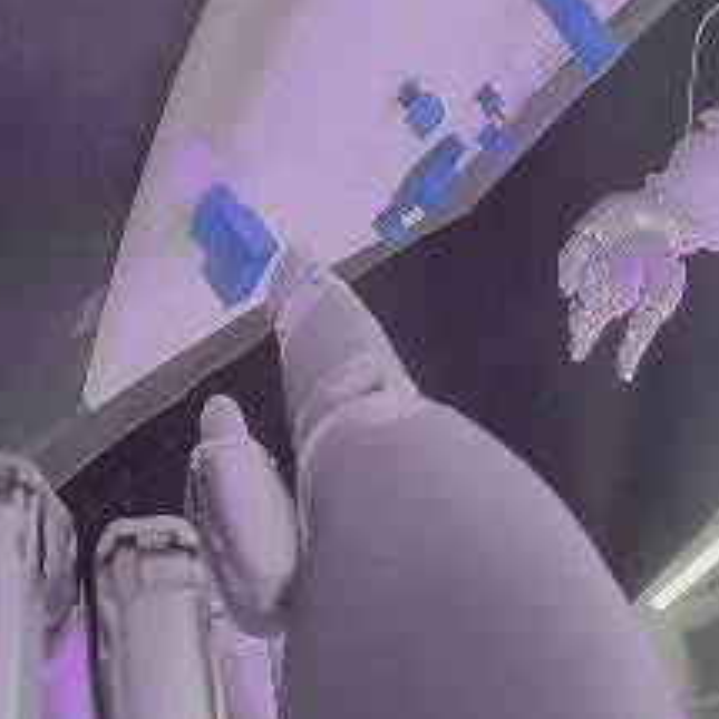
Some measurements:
**Question:** Find the distance between the surface at 85,219 and the camera. [mm] Leave out the unit.
**Answer:** 94

**Question:** Check whether the distance from the camera to the surface at 158,259 is below 300 millimeters.
**Answer:** yep

**Question:** Looking at this photo, would you say the surface at 215,11 is nearer to the camera than the surface at 657,419?
**Answer:** yep

**Question:** 780 millimeters: is the surface at 600,396 farther than that from the camera?
**Answer:** yep

**Question:** How far apart are the surface at 158,259 and the surface at 563,463 in real space, point to point (mm)? Leave out the unit.
**Answer:** 1204

**Question:** Of the two, the surface at 563,463 and the surface at 717,550, which is closest to the camera?
**Answer:** surface at 563,463

**Question:** Taking depth into account, what's the distance between the surface at 85,219 and the surface at 657,419 (mm)? Leave out the unit.
**Answer:** 1325

